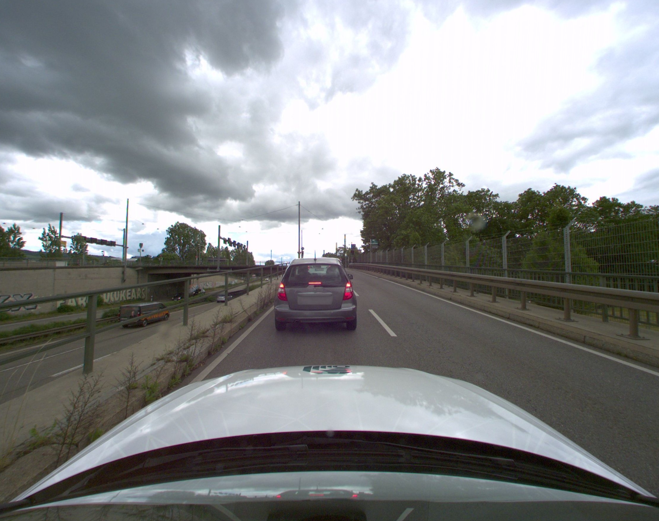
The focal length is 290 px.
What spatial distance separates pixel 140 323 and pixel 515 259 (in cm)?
2684

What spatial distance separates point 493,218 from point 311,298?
5891cm

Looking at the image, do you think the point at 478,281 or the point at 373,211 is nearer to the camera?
the point at 478,281

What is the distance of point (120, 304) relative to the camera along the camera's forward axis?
4660cm

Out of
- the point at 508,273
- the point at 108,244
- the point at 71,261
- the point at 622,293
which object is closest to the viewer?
the point at 622,293

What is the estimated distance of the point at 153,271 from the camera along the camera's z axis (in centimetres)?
5559

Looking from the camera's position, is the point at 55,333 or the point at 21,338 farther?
the point at 55,333

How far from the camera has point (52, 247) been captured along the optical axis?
47456 mm

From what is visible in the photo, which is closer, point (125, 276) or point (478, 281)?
point (478, 281)

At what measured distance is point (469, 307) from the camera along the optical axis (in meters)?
8.99

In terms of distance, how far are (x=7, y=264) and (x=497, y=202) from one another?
76093 mm

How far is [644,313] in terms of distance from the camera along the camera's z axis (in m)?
5.65

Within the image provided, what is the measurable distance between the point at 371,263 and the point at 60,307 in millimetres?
40382

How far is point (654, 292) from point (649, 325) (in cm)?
152

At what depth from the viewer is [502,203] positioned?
5293cm

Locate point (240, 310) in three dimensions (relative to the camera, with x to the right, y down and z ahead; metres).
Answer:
(-2.38, 1.33, 7.64)

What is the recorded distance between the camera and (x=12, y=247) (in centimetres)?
4118

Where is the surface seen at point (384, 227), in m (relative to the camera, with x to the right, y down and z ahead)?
(8.30, -4.90, 42.77)

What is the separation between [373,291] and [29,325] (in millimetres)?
34651

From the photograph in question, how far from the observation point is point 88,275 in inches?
1635

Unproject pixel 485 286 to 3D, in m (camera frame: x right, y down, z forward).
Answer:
(5.90, 0.95, 10.97)

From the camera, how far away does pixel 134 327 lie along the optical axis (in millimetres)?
23375

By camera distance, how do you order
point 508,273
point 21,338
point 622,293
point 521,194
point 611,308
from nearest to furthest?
point 622,293, point 611,308, point 508,273, point 21,338, point 521,194
